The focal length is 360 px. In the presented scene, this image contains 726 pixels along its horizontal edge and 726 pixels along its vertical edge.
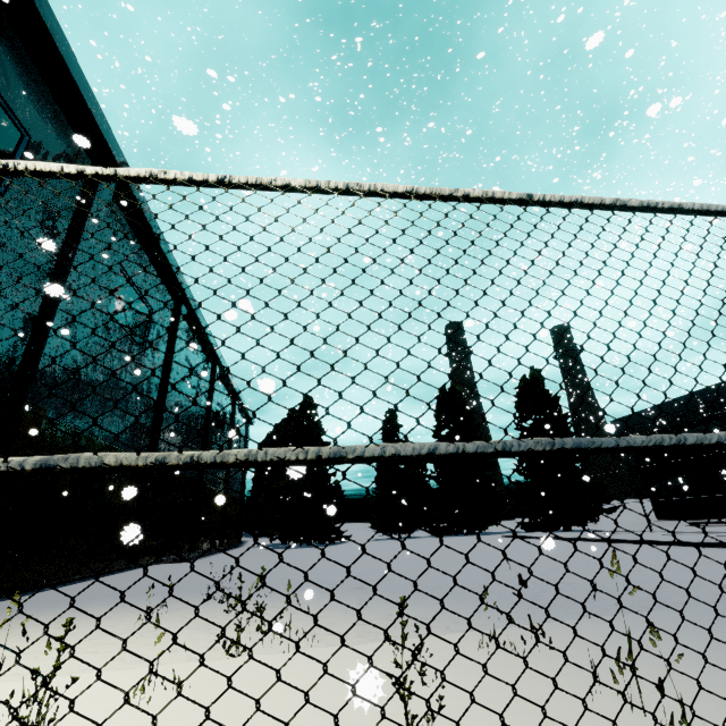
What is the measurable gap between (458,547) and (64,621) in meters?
15.5

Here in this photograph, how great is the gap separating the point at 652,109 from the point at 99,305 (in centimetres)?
1810

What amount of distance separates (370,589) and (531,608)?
138 inches

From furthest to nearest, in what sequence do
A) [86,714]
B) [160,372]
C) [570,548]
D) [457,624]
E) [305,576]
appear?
[160,372] → [570,548] → [457,624] → [86,714] → [305,576]

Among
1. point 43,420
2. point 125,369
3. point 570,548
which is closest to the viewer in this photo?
point 43,420

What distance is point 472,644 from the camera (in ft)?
11.1

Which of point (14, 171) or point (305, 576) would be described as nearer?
point (305, 576)

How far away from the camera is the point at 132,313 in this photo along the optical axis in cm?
1822

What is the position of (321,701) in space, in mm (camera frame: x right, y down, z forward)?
(-282, 2305, 2471)

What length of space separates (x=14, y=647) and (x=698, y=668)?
7.66m

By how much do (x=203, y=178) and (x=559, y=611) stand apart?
6430 mm

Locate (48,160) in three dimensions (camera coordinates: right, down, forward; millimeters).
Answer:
(-10515, -6763, 12125)

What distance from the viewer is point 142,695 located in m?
2.72

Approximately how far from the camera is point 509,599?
588 centimetres

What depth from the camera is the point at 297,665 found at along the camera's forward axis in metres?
3.17

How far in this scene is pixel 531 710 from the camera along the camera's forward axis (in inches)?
87.2

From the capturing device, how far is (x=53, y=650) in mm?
4609

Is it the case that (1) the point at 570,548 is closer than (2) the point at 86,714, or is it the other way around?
(2) the point at 86,714

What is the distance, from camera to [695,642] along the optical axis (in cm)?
310

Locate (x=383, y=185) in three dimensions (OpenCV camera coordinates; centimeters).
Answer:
(13, -108, 221)

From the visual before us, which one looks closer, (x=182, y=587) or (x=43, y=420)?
(x=182, y=587)

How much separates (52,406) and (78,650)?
10750 millimetres

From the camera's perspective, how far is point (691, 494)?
103 ft
